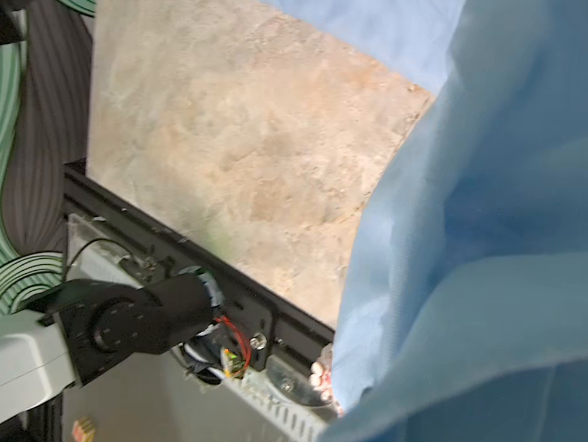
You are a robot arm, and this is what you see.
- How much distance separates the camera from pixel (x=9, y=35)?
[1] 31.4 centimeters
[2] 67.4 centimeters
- 1
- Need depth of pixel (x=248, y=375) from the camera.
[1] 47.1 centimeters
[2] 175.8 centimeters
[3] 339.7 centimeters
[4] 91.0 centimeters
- 1
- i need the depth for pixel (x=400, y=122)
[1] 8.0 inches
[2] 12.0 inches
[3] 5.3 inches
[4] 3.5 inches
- 2
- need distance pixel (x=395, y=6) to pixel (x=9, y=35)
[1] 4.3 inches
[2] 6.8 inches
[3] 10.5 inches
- 3
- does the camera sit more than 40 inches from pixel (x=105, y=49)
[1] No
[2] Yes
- 1
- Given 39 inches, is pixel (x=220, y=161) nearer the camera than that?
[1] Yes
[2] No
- 1
